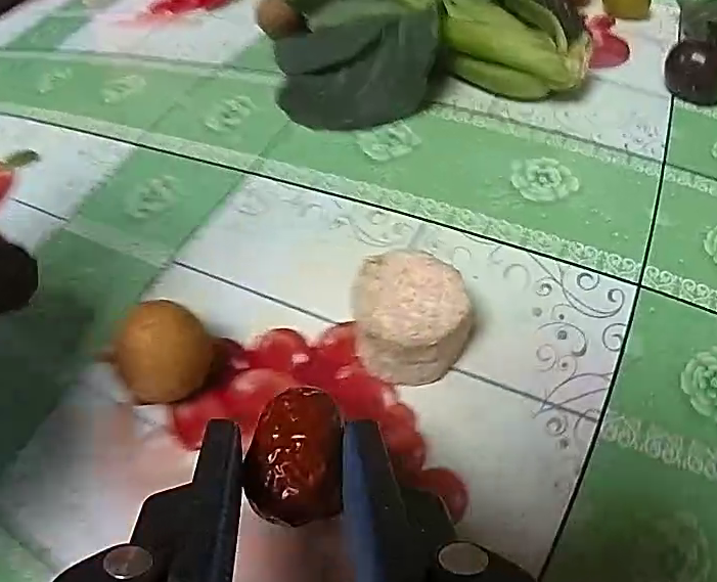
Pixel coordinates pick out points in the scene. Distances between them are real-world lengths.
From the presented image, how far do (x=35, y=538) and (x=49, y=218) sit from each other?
0.129 metres

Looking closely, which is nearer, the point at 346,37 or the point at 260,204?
the point at 260,204

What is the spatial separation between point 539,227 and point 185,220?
117mm

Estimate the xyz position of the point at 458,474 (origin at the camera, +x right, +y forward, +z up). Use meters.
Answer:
(0.024, 0.143, -0.043)

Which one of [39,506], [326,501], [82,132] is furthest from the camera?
[82,132]

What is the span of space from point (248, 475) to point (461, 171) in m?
0.130

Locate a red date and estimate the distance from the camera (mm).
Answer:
(293, 467), 117 mm

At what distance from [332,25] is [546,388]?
179mm

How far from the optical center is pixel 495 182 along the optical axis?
0.204 meters

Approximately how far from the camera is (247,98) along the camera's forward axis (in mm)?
255

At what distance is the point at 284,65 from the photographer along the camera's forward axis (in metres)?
0.263

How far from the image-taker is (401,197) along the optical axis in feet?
0.668

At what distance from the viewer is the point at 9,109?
0.939ft

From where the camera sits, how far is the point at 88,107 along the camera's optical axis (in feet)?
0.887

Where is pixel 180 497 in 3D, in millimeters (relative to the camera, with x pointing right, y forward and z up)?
(-27, 92, -33)

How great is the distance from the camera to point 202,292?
0.188 m

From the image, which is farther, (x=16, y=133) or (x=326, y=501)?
(x=16, y=133)

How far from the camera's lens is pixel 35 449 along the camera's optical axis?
0.156 metres
